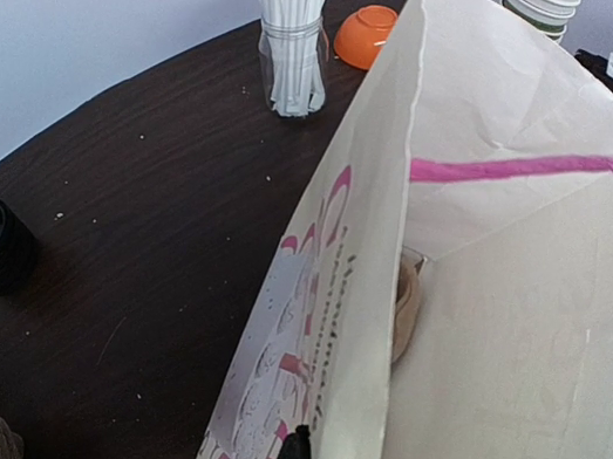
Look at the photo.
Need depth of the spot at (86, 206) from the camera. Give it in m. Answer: Roughly 0.406 meters.
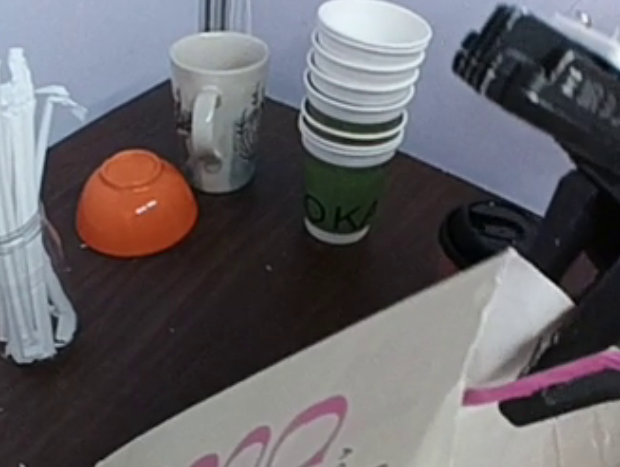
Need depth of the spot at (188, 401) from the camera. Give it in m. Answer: Roughly 0.446 meters.
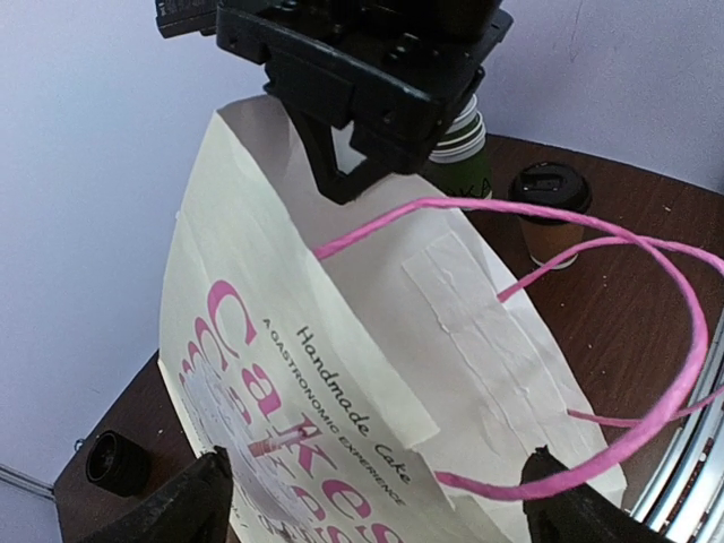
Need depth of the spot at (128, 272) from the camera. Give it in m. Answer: Roughly 0.569 meters.
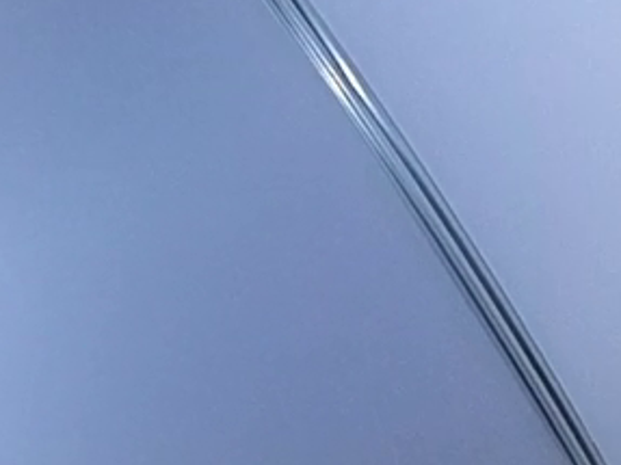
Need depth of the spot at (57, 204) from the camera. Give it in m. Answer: Roughly 0.691 meters.
